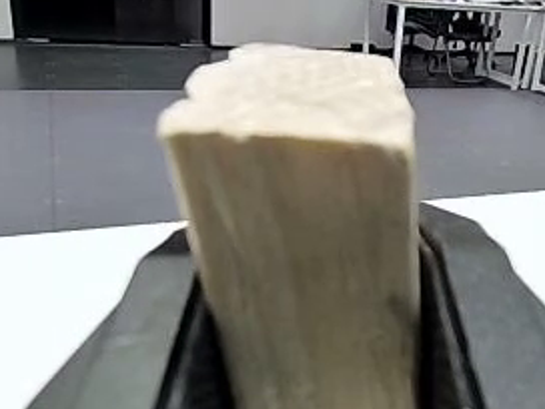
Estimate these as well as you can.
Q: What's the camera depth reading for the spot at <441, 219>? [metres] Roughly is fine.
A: 0.08 m.
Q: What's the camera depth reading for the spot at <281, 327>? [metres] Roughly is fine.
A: 0.07 m.
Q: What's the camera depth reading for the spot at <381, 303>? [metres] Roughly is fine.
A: 0.07 m.
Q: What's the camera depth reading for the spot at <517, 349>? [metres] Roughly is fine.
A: 0.06 m.
